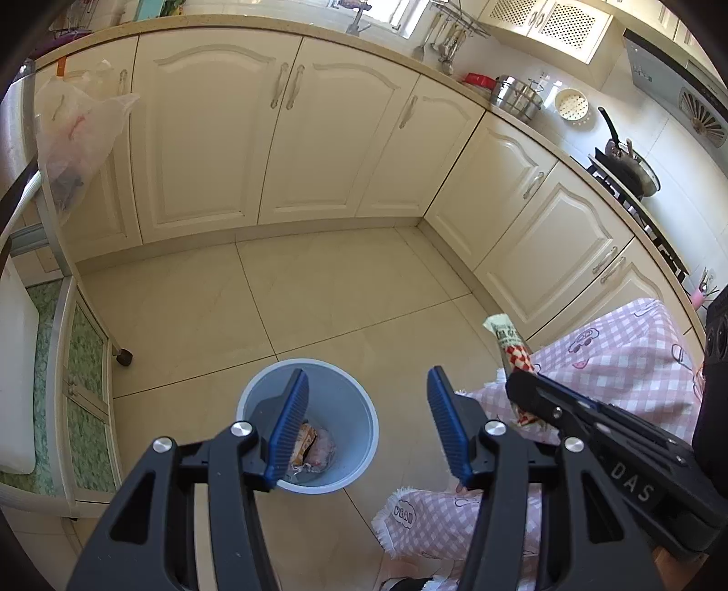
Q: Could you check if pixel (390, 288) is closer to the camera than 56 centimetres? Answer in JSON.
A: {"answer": false}
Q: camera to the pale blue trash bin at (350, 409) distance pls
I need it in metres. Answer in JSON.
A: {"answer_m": 0.536}
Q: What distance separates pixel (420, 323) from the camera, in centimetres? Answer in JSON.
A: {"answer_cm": 105.3}
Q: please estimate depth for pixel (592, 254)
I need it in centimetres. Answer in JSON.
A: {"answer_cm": 77.6}
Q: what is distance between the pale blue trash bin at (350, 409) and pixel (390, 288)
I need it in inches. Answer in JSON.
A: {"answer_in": 25.5}
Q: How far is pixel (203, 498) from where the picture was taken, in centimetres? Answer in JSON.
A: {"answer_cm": 44.7}
